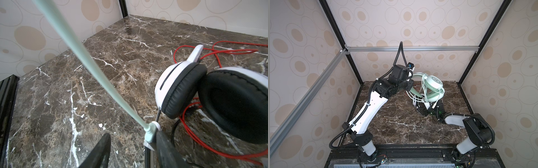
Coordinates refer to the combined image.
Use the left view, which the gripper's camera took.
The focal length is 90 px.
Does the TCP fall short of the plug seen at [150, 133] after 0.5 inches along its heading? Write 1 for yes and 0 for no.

1

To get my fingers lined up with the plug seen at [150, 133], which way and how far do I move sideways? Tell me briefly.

For the plug seen at [150, 133]: 1.0 inches right.

